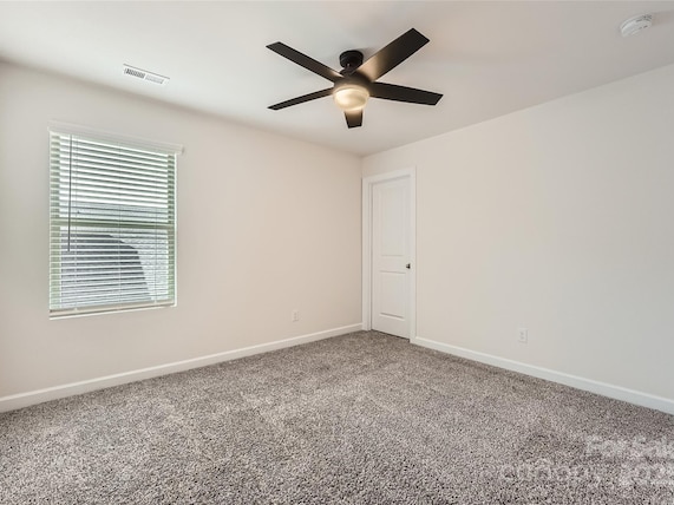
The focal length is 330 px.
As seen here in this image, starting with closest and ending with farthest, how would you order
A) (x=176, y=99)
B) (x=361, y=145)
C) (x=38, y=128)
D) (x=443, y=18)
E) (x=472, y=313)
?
(x=443, y=18), (x=38, y=128), (x=176, y=99), (x=472, y=313), (x=361, y=145)

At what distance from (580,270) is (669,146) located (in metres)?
1.02

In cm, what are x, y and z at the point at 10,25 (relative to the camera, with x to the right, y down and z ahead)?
(-189, -131, 188)

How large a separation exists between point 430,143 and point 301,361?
2.76 meters

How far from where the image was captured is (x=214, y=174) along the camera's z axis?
3237 mm

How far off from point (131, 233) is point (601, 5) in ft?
11.4

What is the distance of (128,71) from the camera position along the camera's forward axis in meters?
2.38

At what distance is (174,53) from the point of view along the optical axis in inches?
85.2

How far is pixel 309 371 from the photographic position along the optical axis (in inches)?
121

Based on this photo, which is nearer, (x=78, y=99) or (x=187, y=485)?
(x=187, y=485)

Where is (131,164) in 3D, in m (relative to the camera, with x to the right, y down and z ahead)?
(-1.74, -0.74, 2.78)

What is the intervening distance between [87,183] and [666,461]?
4.13 m

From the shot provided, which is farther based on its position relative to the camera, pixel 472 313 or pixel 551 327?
pixel 472 313

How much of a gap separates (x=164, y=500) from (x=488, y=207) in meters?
3.32

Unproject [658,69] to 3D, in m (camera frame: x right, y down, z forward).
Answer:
(2.25, -1.29, 2.39)

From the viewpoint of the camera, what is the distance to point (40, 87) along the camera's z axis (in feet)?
7.81

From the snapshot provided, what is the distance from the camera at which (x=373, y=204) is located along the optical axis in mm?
4570

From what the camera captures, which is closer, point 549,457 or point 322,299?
point 549,457

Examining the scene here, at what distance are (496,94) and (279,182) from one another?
2.24m

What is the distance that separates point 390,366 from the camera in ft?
10.6

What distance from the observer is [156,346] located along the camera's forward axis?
2911mm

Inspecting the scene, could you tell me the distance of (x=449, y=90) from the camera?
267cm

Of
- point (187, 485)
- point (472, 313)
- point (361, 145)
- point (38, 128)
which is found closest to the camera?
point (187, 485)
